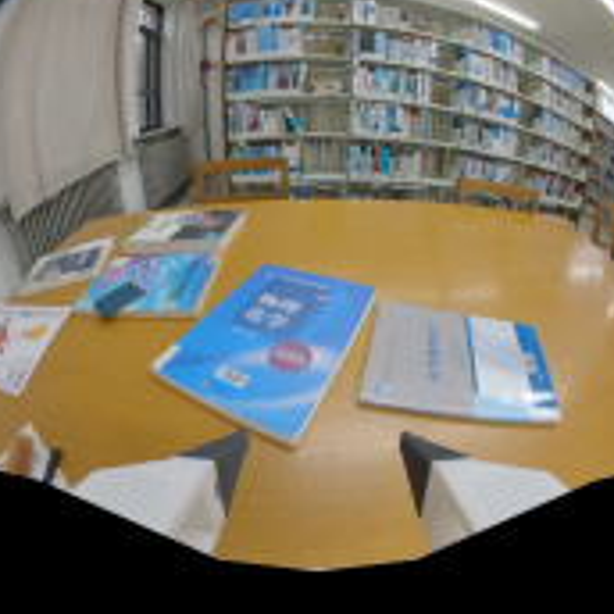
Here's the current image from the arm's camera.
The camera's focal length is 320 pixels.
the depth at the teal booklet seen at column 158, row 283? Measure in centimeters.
50.5 cm
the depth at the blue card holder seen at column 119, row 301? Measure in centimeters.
45.1 cm
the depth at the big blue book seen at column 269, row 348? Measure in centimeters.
38.6 cm
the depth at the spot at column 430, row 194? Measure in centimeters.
263.0 cm
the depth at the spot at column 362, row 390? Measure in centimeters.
33.6 cm
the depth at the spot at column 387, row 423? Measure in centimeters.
30.9 cm
